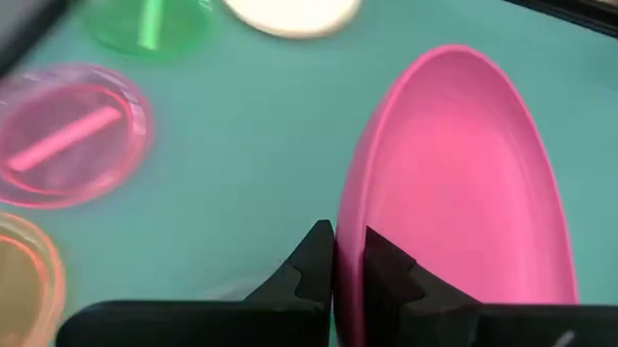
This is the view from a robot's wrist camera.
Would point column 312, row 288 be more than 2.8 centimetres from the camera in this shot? Yes.
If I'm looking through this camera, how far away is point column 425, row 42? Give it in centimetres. 43.2 centimetres.
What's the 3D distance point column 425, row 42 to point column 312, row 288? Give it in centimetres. 44.2 centimetres.
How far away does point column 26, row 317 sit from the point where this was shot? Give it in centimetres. 24.5 centimetres.
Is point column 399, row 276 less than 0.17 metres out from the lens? Yes.
